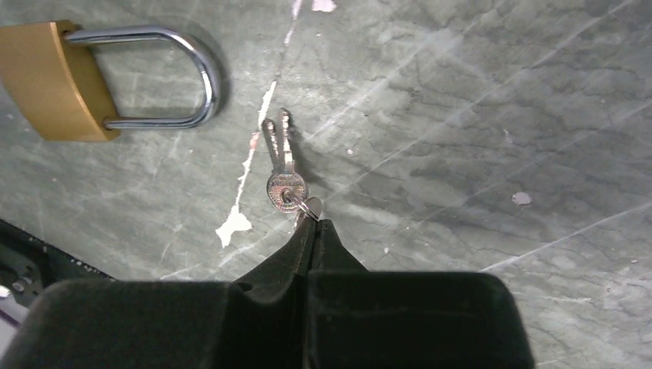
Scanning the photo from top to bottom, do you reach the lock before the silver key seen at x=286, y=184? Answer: Yes
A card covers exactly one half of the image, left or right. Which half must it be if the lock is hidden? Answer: Left
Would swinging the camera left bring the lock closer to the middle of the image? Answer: Yes
